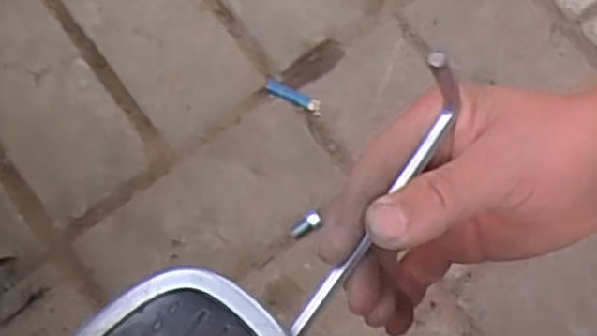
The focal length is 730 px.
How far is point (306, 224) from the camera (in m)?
0.522
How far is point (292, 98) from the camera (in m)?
0.544
